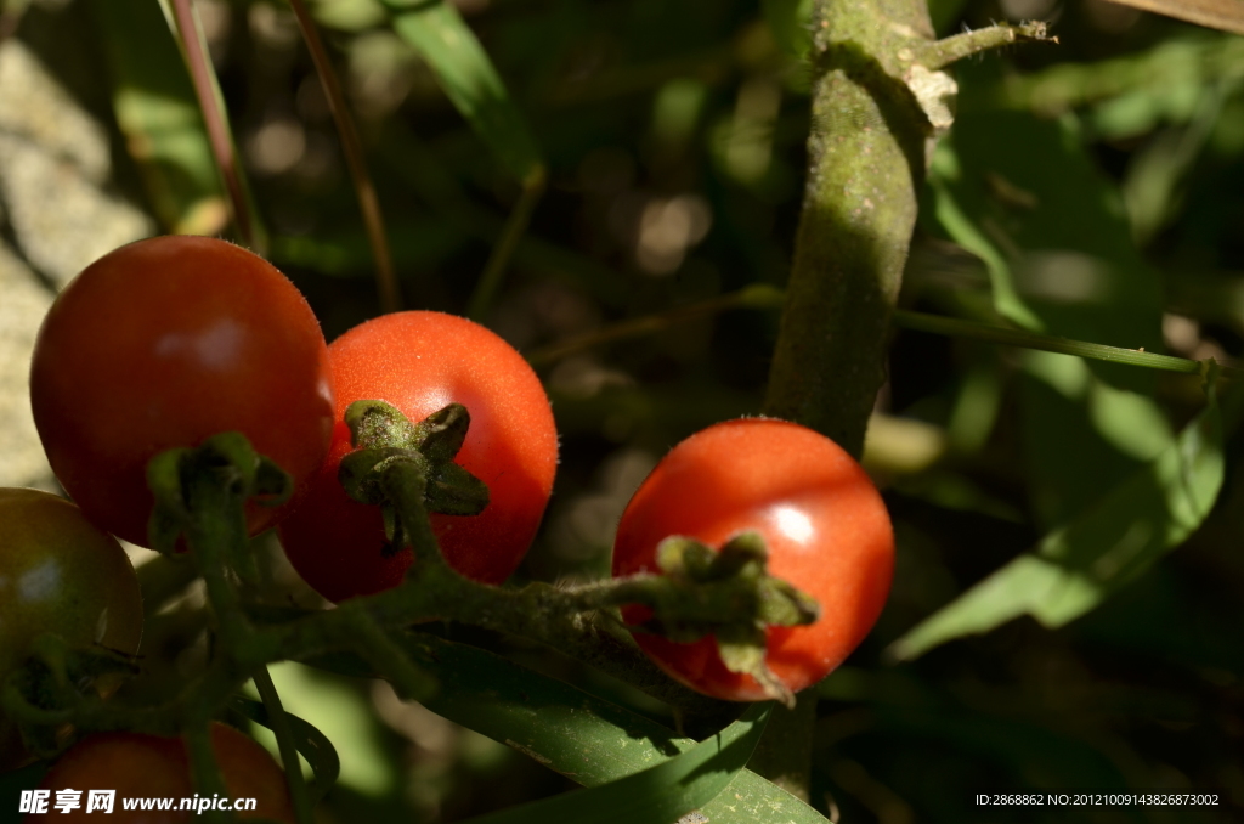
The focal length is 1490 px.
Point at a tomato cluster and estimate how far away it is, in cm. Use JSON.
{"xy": [293, 411], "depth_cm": 12.8}
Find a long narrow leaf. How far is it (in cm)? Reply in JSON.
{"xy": [1092, 546], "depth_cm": 17.9}
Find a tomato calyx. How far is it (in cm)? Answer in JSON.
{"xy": [730, 599], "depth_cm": 11.7}
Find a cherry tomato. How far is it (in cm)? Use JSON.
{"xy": [174, 371], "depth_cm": 12.4}
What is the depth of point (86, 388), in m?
0.124
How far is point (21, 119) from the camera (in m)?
0.214
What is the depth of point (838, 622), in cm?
12.4
